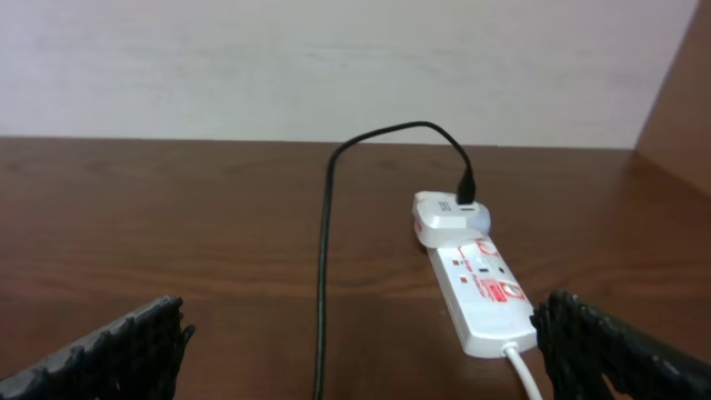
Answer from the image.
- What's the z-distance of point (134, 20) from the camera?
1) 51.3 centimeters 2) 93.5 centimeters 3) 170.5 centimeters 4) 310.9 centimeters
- 1)
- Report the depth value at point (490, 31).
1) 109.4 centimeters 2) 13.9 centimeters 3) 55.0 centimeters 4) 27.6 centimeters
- 3)
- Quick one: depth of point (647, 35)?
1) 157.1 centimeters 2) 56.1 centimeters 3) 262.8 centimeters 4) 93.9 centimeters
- 2)
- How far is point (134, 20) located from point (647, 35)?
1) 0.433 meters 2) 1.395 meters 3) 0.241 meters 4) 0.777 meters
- 4)
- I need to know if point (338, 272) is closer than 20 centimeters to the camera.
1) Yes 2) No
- 2)
